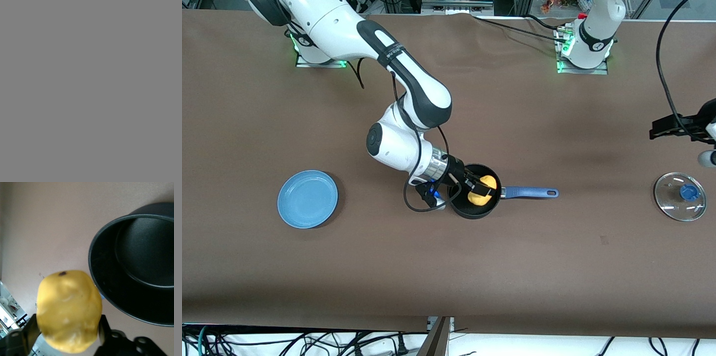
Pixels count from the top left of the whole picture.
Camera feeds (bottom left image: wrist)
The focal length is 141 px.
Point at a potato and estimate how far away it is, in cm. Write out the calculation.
Position in the image: (69, 310)
Endpoints: (36, 311), (101, 311)
Span in the image = 101 − 36 = 65 px
True span ≈ 6.7 cm
Distance = focal length × true span ÷ span in the image = 141 × 6.7 ÷ 65 = 14.5 cm
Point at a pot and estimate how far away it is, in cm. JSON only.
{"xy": [150, 265], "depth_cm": 26.0}
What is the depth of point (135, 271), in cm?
28.7
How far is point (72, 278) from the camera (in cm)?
14.7
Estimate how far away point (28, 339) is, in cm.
12.4
